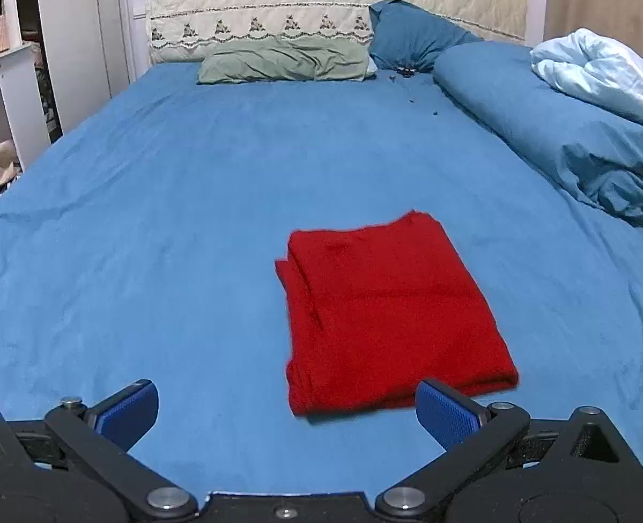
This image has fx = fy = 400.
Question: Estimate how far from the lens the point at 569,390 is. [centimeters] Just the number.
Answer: 35.5

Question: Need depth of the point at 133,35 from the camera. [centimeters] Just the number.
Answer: 160.5

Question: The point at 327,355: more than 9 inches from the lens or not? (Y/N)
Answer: Y

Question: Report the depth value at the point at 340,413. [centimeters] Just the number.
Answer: 33.5

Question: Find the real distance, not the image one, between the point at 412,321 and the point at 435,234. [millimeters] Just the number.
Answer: 162

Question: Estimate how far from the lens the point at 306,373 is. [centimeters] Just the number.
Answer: 34.9

